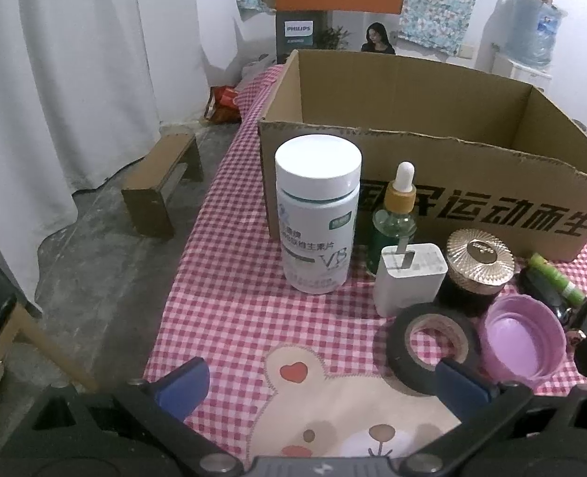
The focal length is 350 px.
What is the depth value of the spot at pixel (215, 157)? Answer: 121.2 cm
What is the depth value of the spot at pixel (145, 259)? Answer: 90.2 cm
What is the depth value of the spot at pixel (479, 244)? Answer: 22.7 cm
